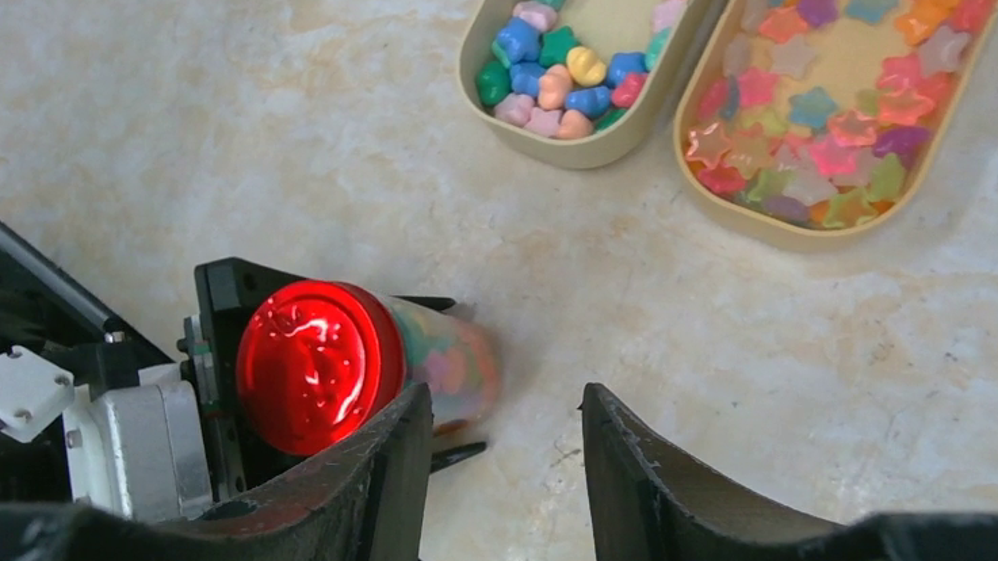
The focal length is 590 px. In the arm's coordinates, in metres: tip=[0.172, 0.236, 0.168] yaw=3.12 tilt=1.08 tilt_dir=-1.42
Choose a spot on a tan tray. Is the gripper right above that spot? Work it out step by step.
Tan tray: at (855, 45)
Where the gripper would land: (607, 411)
Error right in the picture ≈ 0.125 m
Error up in the picture ≈ 0.170 m
Picture right, in the arm's axes = (cos(yaw), sin(yaw)) = (cos(3.12), sin(3.12)) = (-1.000, 0.022)
Picture up, in the arm's axes = (-sin(yaw), cos(yaw)) = (-0.022, -1.000)
Move = error right · picture right + error up · picture up = 0.125 · (-1.000, 0.022) + 0.170 · (-0.022, -1.000) = (-0.129, -0.167) m
New position = tip + move = (0.172, 0.236) + (-0.129, -0.167) = (0.043, 0.069) m
Length of the move = √((-0.129)² + (-0.167)²) = 0.211 m
Lined up (within 0.02 m)? 0.211 ≥ 0.02, so no
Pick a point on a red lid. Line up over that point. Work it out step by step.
Red lid: at (321, 367)
Where the gripper would land: (607, 411)
Error right in the picture ≈ -0.079 m
Error up in the picture ≈ 0.011 m
Picture right, in the arm's axes = (cos(yaw), sin(yaw)) = (cos(3.12), sin(3.12)) = (-1.000, 0.022)
Picture up, in the arm's axes = (-sin(yaw), cos(yaw)) = (-0.022, -1.000)
Move = error right · picture right + error up · picture up = -0.079 · (-1.000, 0.022) + 0.011 · (-0.022, -1.000) = (0.079, -0.013) m
New position = tip + move = (0.172, 0.236) + (0.079, -0.013) = (0.251, 0.223) m
Length of the move = √(0.079² + (-0.013)²) = 0.080 m
Lined up already (within 0.02 m)? 0.080 ≥ 0.02, so no
